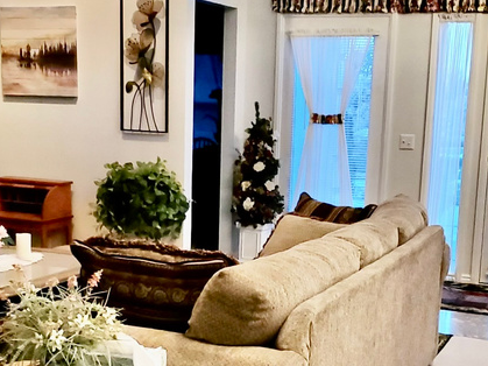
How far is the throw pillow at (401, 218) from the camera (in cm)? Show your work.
Edge pixels: (384, 201), (419, 232)
Physical size ~ 24.6 cm
Apparent size = sqrt((419 - 384)**2 + (232 - 201)**2) = 47 px
Focal length ~ 890 px
Distance from the camera = focal length * physical size / apparent size = 890 * 24.6 / 47 = 465.8 cm
